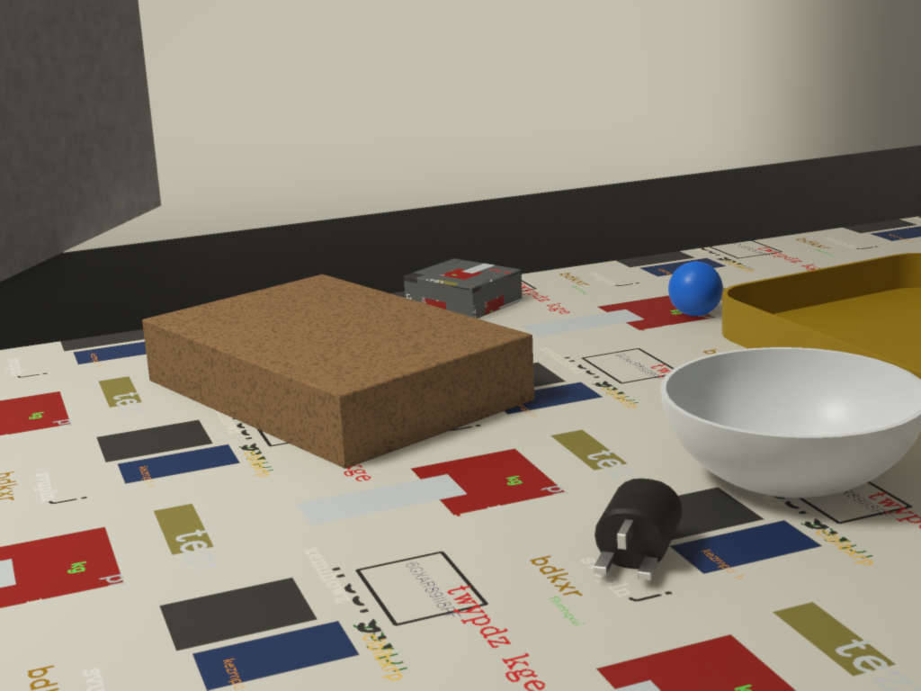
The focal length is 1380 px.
camera to the charger at pixel (638,526) distance pls
No need to be exact. Approximately 68 cm
Who's farther from the camera here, the ball at pixel (695,288) or the bowl at pixel (793,408)? The ball
the depth at the box at pixel (465,287)? No need to be exact. Approximately 110 cm
camera to the spot at (98,608) longer than camera to the spot at (445,282)? True or false? False
please estimate depth for the spot at (245,379)
No need to be exact. Approximately 89 cm
